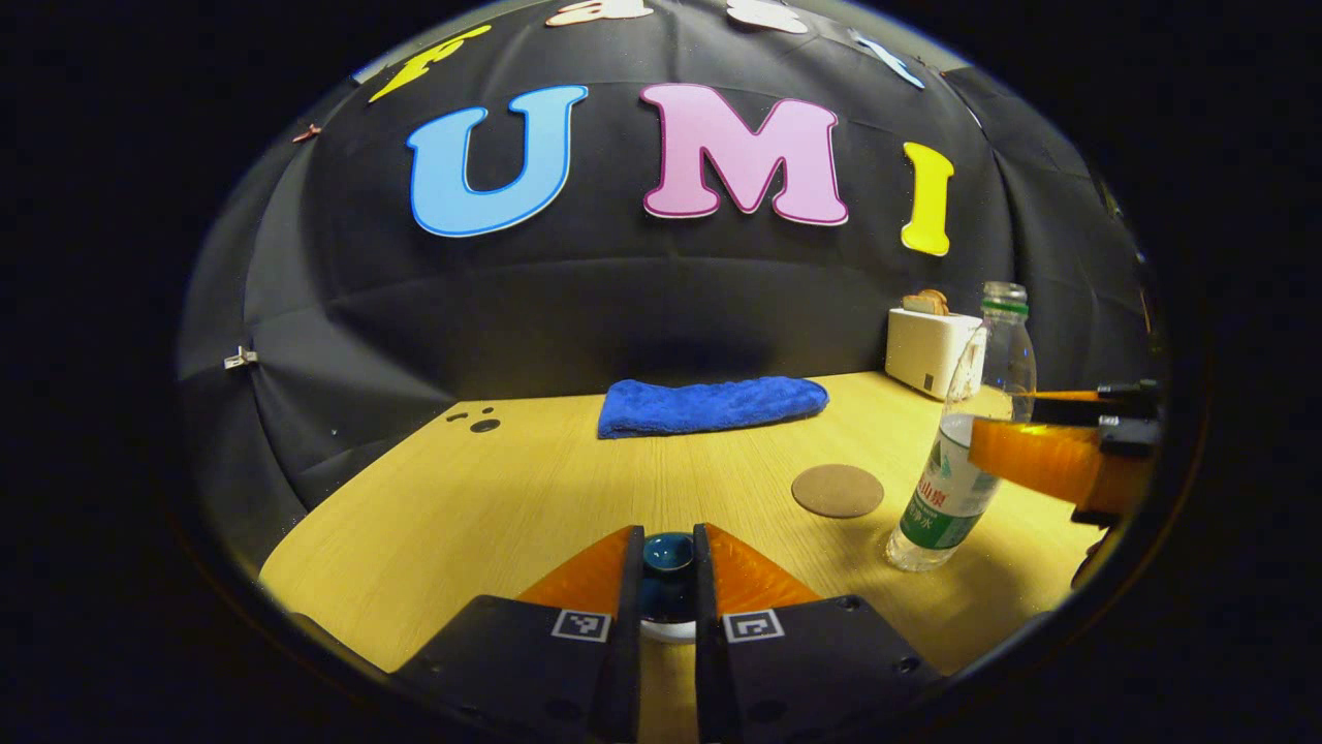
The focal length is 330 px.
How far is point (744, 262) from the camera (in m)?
0.486
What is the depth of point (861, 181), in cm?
41.2
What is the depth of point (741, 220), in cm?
45.1
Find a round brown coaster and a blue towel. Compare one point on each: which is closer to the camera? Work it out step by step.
Round brown coaster: at (838, 489), depth ≈ 26.3 cm
Blue towel: at (649, 409), depth ≈ 47.9 cm
Comparison: 26.3 < 47.9
Answer: round brown coaster
